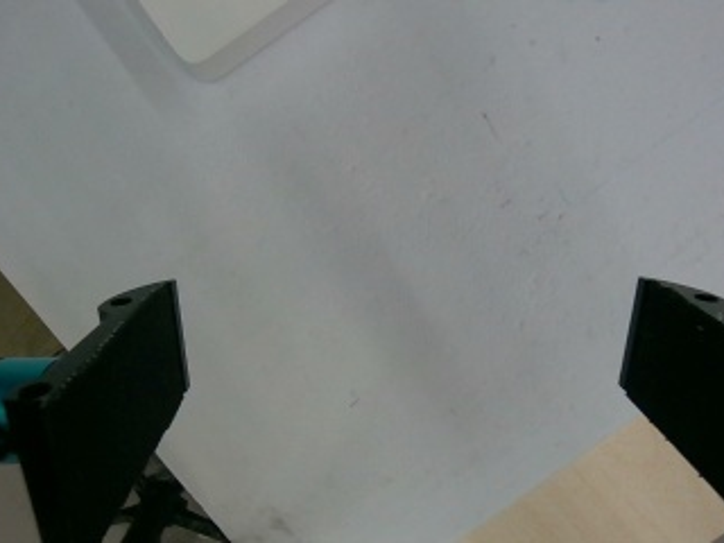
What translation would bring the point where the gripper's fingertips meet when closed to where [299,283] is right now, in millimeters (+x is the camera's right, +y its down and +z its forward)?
(-37, 0, 134)

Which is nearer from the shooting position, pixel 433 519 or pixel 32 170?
pixel 32 170

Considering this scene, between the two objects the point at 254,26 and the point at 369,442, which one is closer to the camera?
the point at 254,26

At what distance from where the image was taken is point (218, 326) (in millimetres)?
246

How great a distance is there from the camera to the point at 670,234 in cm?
26.2

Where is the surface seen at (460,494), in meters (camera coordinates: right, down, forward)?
(0.054, 0.122, 0.270)

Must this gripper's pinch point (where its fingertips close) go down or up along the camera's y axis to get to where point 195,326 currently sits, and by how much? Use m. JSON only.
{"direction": "down", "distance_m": 0.021}

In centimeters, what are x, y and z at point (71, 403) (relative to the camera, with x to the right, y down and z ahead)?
(-3.7, 1.7, 6.2)

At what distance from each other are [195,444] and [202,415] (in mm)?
16

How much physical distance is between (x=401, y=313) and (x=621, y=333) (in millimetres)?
120

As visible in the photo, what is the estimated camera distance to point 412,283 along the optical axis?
252 mm

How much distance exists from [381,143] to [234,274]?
0.097m

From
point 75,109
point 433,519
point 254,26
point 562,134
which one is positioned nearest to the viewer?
point 254,26

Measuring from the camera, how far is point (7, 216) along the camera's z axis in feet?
0.753

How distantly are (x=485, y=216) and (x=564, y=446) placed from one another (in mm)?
135

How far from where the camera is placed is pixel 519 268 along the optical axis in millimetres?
257

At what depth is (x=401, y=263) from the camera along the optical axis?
0.822ft

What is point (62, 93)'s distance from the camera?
0.225 metres

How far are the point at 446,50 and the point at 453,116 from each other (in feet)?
0.103

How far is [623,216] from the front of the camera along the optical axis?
25.9 cm

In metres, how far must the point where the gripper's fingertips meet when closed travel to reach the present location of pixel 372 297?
0.139

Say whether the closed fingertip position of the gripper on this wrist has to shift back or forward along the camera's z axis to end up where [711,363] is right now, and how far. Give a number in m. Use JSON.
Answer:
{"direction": "back", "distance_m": 0.033}

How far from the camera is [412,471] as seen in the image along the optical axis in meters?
0.266

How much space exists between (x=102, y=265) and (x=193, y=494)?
0.419ft

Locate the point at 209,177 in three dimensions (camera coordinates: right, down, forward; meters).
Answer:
(-0.074, -0.045, 0.236)

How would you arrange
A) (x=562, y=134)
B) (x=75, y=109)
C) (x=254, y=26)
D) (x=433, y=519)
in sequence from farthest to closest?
(x=433, y=519) → (x=562, y=134) → (x=75, y=109) → (x=254, y=26)
